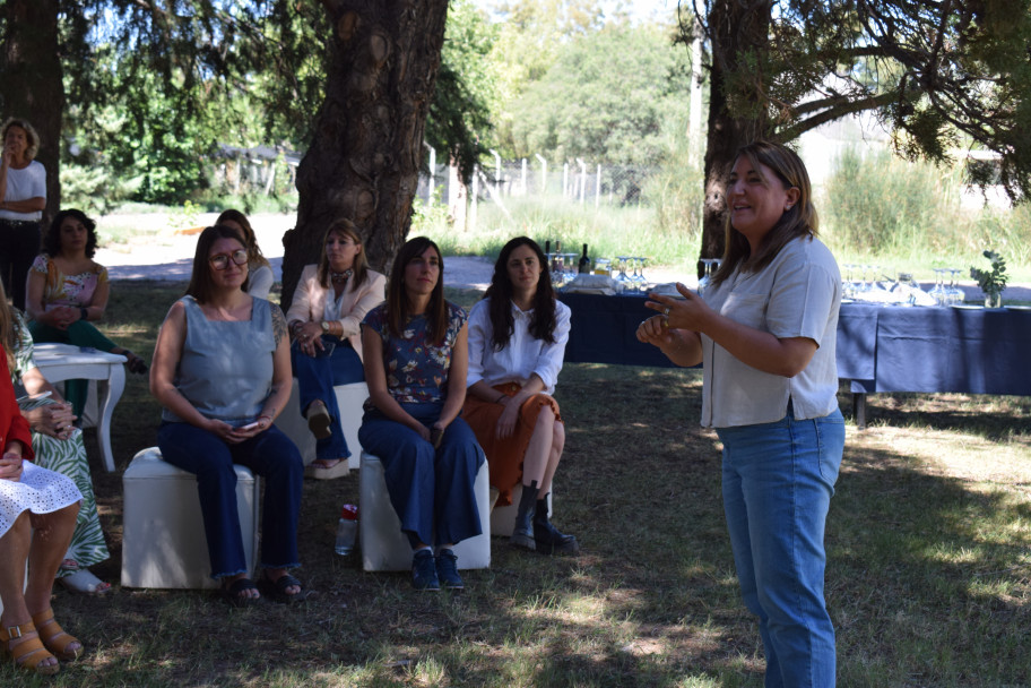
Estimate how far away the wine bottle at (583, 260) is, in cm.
803.1
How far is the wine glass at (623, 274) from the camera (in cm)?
759.8
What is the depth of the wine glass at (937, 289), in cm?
692.6
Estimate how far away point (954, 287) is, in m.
6.922
